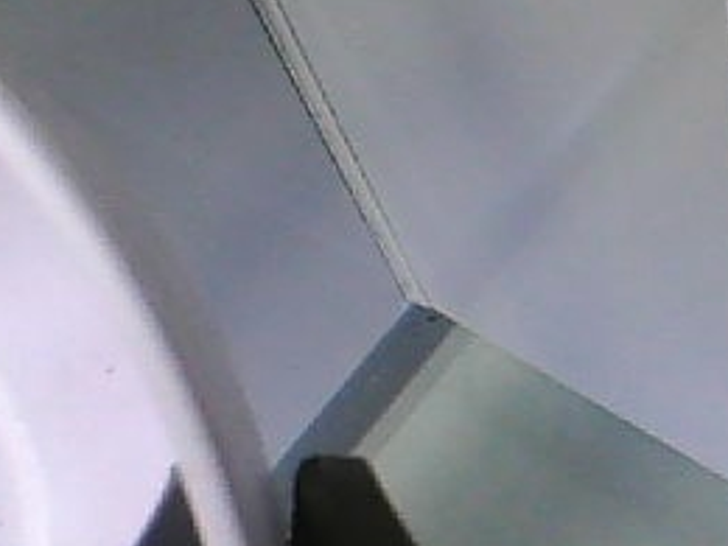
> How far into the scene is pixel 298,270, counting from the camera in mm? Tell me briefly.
It's 1259 mm away.
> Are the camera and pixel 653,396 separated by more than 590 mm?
Yes.
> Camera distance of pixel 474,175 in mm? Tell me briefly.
Somewhere near 1026 mm.
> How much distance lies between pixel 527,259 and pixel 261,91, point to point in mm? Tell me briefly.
Around 251 mm, point to point.
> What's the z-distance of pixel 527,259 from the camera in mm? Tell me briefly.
About 1096 mm from the camera.
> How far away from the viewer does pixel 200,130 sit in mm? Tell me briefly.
I'd say 1075 mm.
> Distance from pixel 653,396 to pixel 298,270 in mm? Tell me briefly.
329 mm or so.
